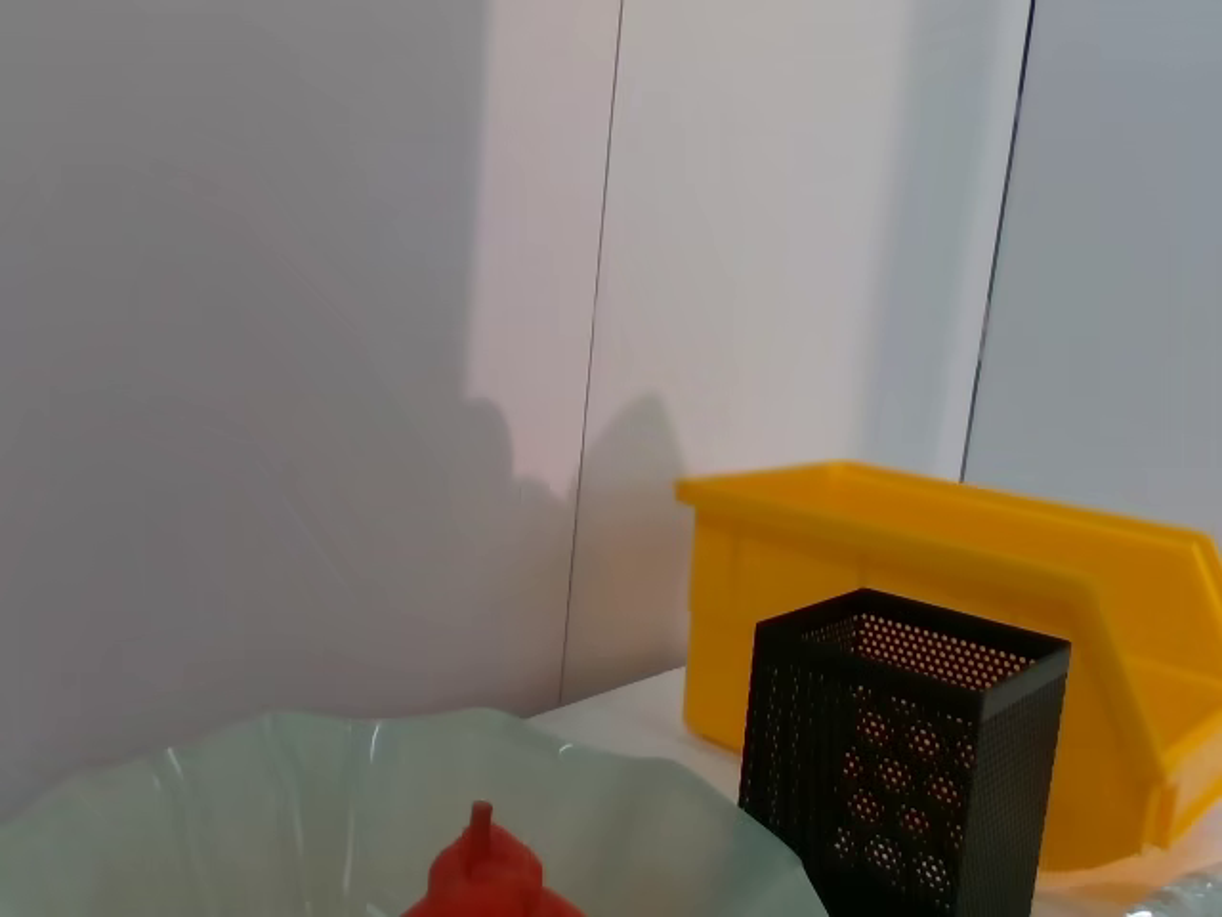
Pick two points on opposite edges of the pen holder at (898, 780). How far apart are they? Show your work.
Real size ≈ 9.2 cm
Opposite edges: (745, 739), (1050, 777)
Size in the image = √((1050 − 745)² + (777 − 739)²) = 307 px
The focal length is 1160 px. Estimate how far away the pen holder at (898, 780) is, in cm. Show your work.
Distance = focal length × real size / size in the image = 1160 × 9.2 / 307 = 34.8 cm
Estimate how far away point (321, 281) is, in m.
0.446
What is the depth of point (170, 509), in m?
0.419
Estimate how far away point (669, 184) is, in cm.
57.8
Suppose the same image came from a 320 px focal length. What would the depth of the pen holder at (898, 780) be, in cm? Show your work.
Distance = focal length × real size / size in the image = 320 × 9.2 / 307 = 9.6 cm
